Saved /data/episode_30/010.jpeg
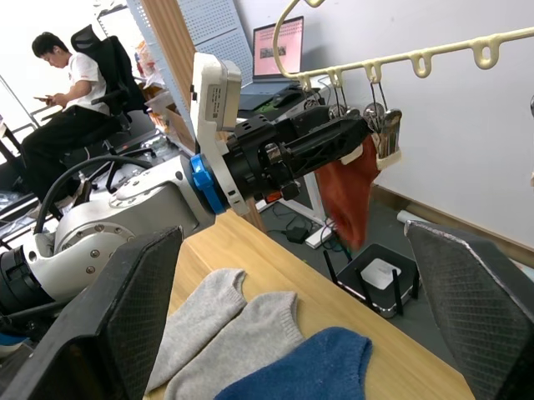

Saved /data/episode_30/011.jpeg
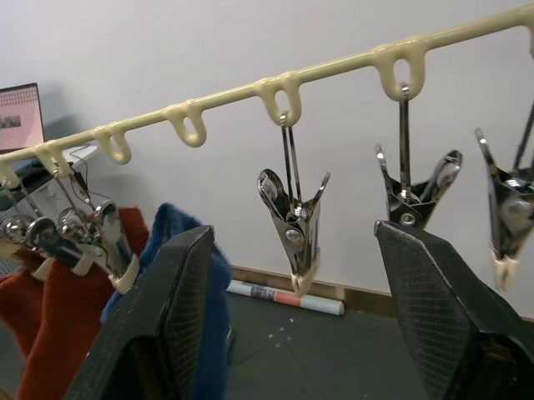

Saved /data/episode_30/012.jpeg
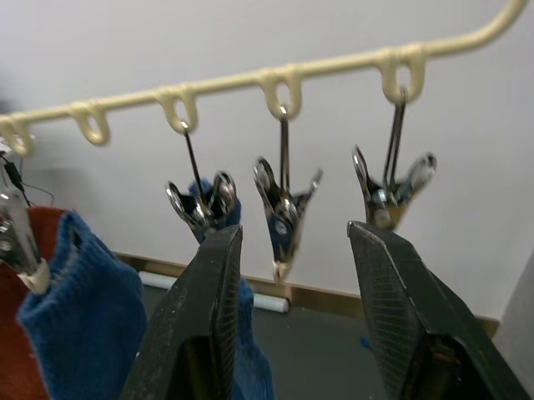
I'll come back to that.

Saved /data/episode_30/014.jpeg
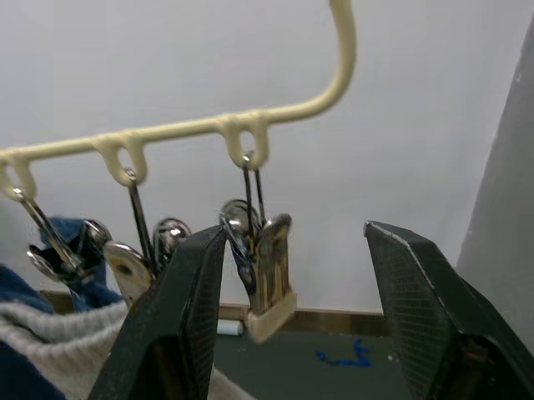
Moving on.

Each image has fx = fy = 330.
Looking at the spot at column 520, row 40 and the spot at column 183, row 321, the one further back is the spot at column 520, row 40.
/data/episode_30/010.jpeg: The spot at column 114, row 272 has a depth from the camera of 0.071 m.
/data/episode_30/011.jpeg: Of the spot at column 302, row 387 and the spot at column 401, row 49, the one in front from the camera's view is the spot at column 401, row 49.
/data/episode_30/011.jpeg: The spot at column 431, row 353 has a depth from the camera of 0.073 m.
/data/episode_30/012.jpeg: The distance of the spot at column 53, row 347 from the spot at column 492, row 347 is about 0.167 m.
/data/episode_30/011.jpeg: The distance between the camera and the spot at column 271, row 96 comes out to 0.200 m.
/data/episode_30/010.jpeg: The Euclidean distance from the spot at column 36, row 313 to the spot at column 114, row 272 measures 0.203 m.
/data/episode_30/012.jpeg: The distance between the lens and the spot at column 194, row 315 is 0.063 m.
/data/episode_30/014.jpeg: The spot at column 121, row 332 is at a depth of 0.062 m.
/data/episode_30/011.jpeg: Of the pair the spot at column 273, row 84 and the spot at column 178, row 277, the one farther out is the spot at column 273, row 84.
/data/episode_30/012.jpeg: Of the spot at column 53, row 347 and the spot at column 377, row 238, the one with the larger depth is the spot at column 53, row 347.
